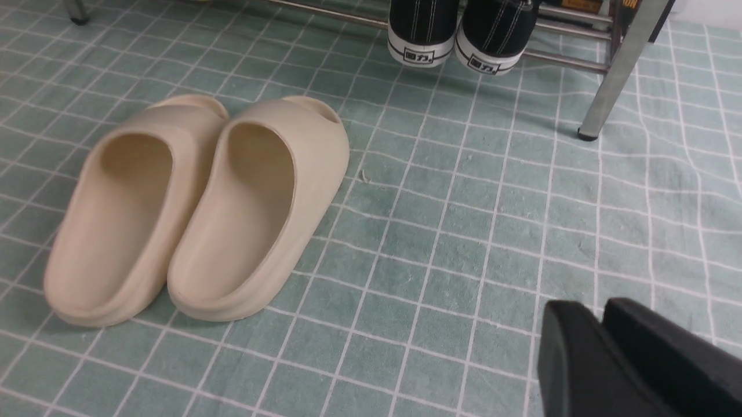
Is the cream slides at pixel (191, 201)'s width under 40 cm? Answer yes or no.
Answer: Yes.
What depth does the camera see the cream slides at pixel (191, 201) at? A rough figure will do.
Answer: 46 cm.
